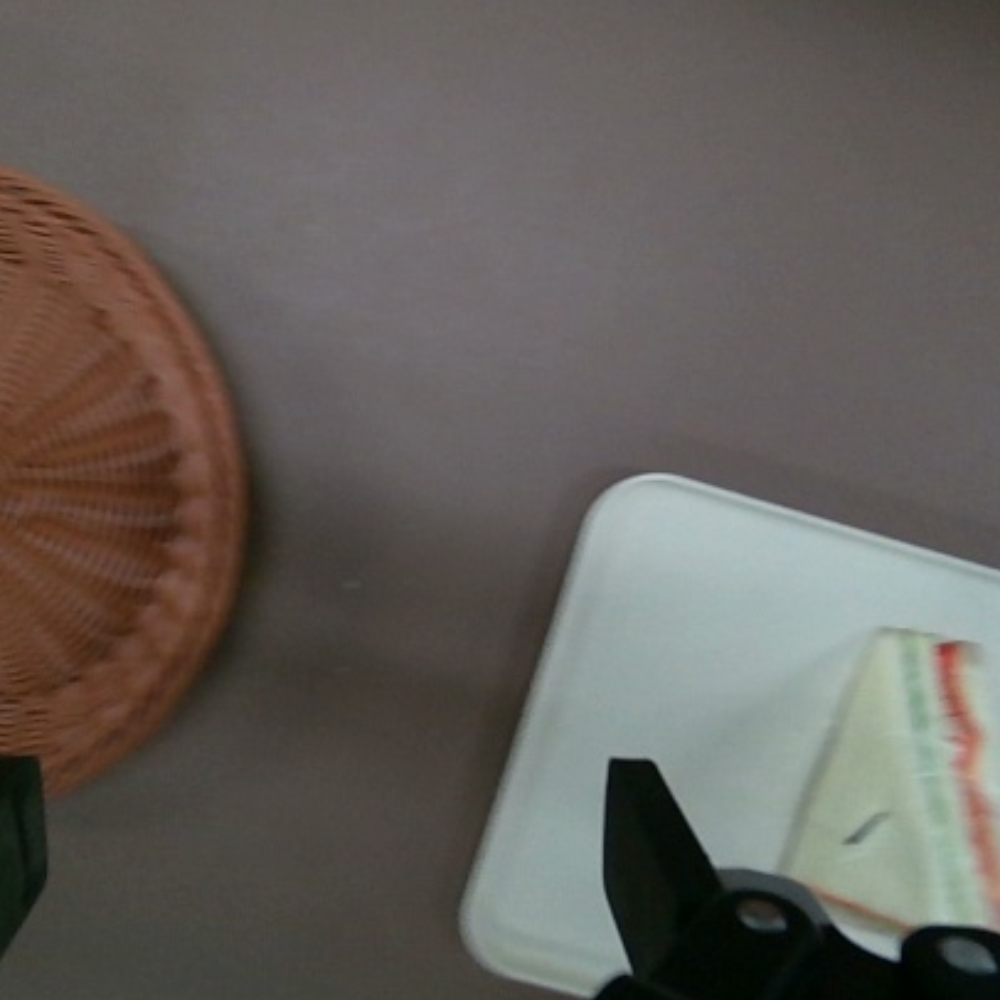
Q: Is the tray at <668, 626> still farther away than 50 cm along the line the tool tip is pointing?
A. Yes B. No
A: B
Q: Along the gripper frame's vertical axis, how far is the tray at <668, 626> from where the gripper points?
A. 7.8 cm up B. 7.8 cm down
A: B
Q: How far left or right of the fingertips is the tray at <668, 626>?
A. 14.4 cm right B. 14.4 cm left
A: A
